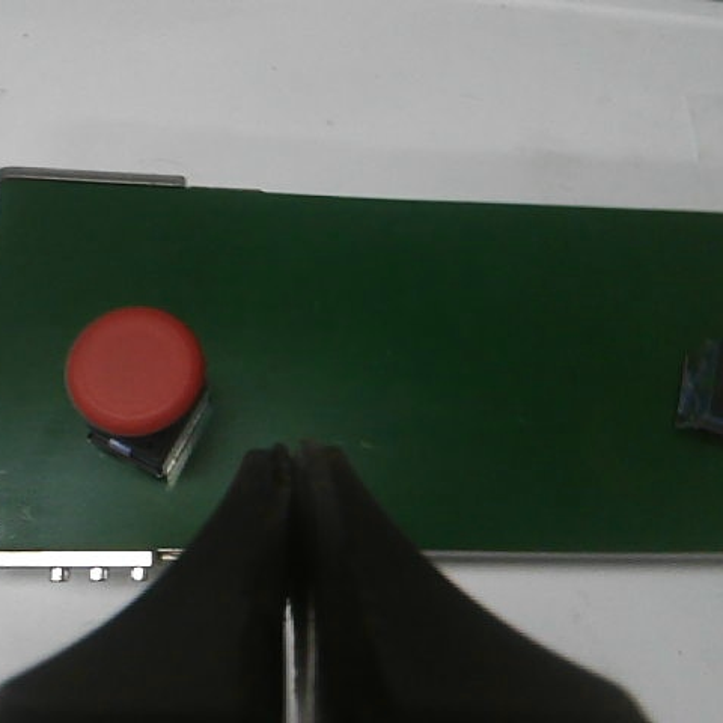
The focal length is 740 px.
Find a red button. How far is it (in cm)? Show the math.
Pixel: (134, 365)
Endpoints: (67, 372), (204, 372)
Size in the image = 204 - 67 = 137 px
Actual size ≈ 4.1 cm
Distance = focal length · actual size / size in the image = 740 · 4.1 / 137 = 22.1 cm
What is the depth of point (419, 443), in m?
0.287
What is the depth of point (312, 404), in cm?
28.8
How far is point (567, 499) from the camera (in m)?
0.284
